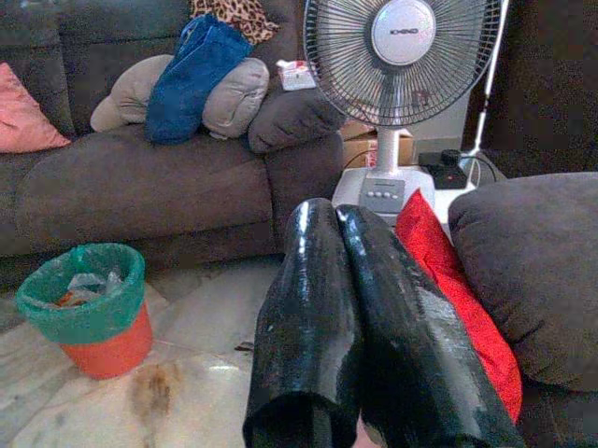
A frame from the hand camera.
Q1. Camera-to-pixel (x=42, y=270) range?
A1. 96.3cm from the camera.

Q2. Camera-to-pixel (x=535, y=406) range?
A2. 43.4cm from the camera.

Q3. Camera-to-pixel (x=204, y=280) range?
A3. 130.2cm from the camera.

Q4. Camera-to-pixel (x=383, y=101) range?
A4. 76.7cm from the camera.

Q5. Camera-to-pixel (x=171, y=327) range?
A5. 113.1cm from the camera.

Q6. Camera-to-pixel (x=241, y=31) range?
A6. 138.2cm from the camera.

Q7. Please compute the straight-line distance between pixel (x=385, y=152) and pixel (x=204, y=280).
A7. approx 75.4cm

